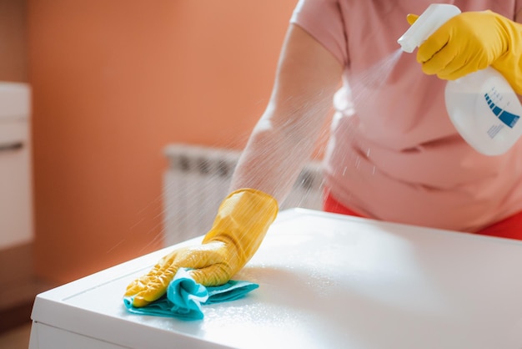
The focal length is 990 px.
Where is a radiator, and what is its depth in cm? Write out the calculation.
Position in the image: (210, 188)
Endpoints: (163, 193), (322, 181)
Apparent size = sqrt((322 - 163)^2 + (193 - 181)^2) = 159 px
Actual size ≈ 51.1 cm
Depth = focal length * actual size / apparent size = 990 * 51.1 / 159 = 318.2 cm
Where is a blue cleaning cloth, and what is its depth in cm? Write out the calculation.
Position in the image: (190, 296)
Endpoints: (127, 308), (258, 286)
Apparent size = sqrt((258 - 127)^2 + (308 - 286)^2) = 133 px
Actual size ≈ 17.6 cm
Depth = focal length * actual size / apparent size = 990 * 17.6 / 133 = 131.0 cm
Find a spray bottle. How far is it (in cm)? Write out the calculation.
Position in the image: (473, 93)
Endpoints: (421, 15), (509, 147)
Apparent size = sqrt((509 - 421)^2 + (147 - 15)^2) = 159 px
Actual size ≈ 24.6 cm
Depth = focal length * actual size / apparent size = 990 * 24.6 / 159 = 153.2 cm
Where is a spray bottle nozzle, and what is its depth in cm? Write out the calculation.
Position in the image: (426, 25)
Endpoints: (401, 47), (453, 5)
Apparent size = sqrt((453 - 401)^2 + (47 - 5)^2) = 67 px
Actual size ≈ 9.8 cm
Depth = focal length * actual size / apparent size = 990 * 9.8 / 67 = 144.8 cm
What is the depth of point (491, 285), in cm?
145.8
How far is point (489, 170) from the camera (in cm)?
175.0
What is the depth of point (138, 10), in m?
3.39
